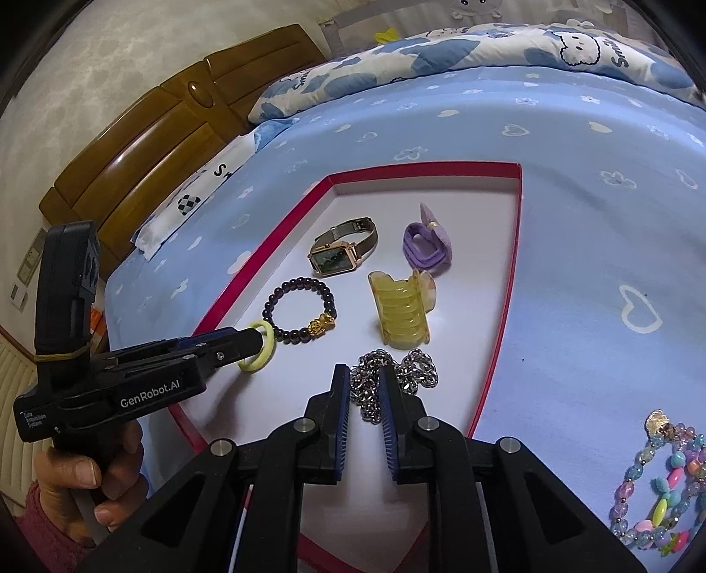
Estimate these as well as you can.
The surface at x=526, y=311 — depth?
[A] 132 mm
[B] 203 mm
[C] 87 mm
[A]
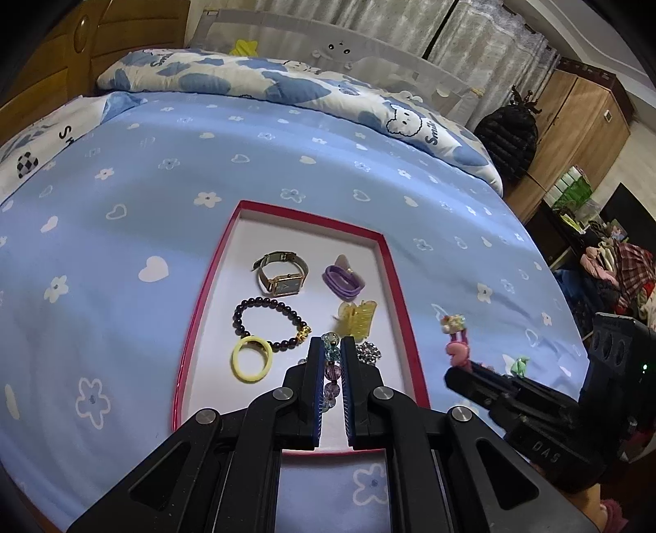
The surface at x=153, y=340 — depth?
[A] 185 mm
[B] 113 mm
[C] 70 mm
[A]
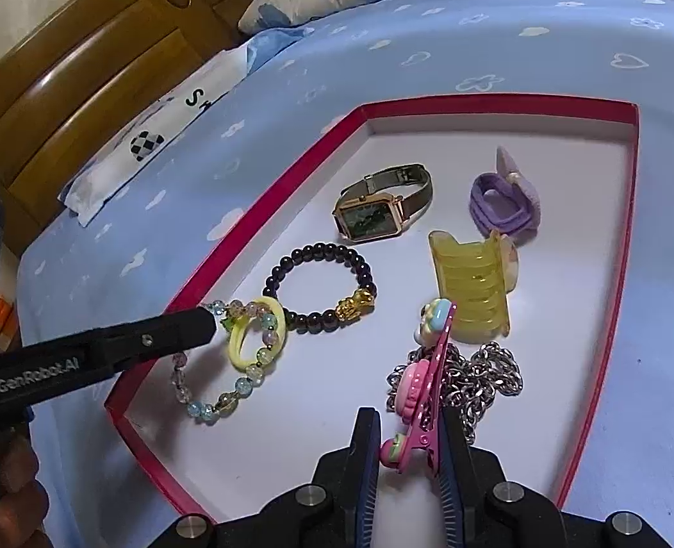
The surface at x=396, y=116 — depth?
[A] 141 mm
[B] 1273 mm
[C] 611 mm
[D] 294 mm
[D]
